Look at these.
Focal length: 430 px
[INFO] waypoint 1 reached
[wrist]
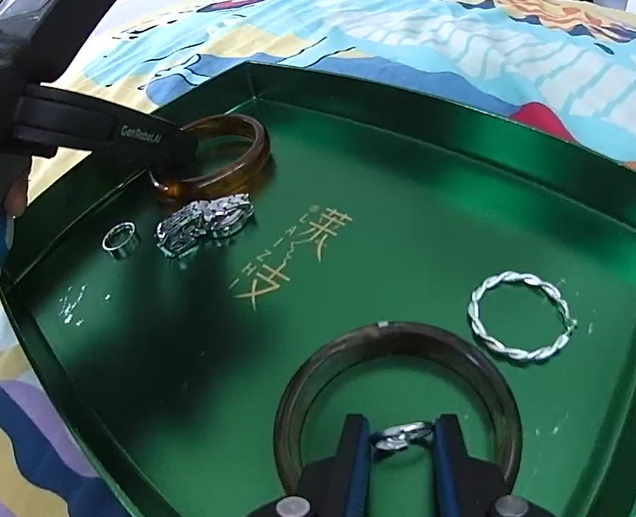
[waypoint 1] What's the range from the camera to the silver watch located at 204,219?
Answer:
It's about 19.5 cm away.
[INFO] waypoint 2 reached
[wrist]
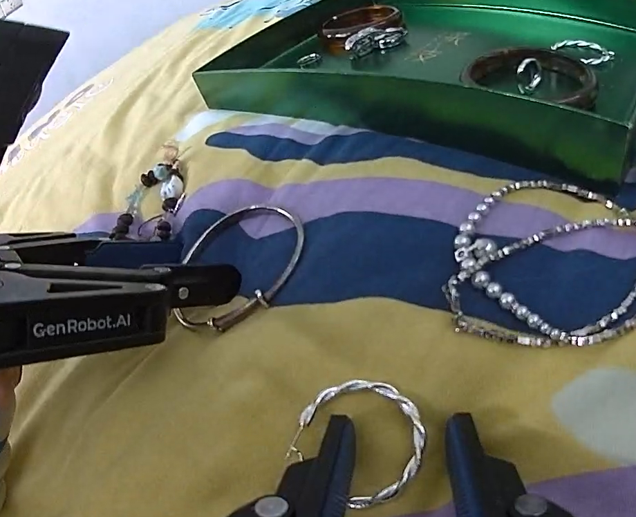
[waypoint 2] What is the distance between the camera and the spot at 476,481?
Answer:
Looks like 7.5 cm.
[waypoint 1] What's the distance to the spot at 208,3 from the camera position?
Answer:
The spot at 208,3 sits about 83.1 cm away.
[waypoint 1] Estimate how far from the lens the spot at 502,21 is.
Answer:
44.0 cm or so.
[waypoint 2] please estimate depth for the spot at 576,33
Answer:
Roughly 23.8 cm.
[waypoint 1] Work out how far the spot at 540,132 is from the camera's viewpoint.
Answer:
Roughly 17.9 cm from the viewpoint.
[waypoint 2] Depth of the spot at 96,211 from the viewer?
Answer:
That's 28.4 cm.
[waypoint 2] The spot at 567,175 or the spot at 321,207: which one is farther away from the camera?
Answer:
The spot at 321,207 is the more distant one.
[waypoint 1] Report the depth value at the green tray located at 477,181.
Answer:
I'd estimate 20.2 cm.
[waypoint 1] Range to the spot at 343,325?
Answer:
I'd estimate 15.4 cm.
